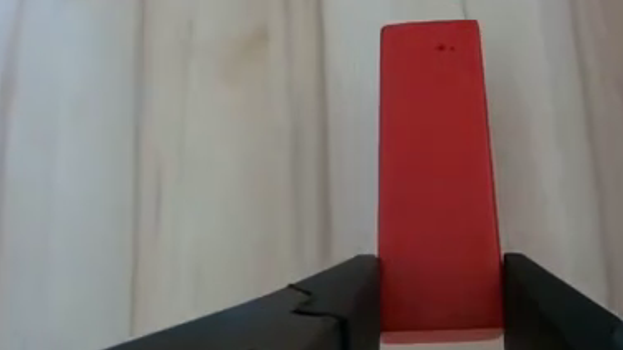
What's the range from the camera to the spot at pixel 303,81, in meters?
0.174 meters
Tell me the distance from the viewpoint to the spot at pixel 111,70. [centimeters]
20.6 centimeters
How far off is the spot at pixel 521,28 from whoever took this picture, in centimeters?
14.9 centimeters
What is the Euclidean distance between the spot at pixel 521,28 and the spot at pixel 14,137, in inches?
7.4 inches
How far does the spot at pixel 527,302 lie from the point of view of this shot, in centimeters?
8.3 centimeters
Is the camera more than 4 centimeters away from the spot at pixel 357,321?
yep
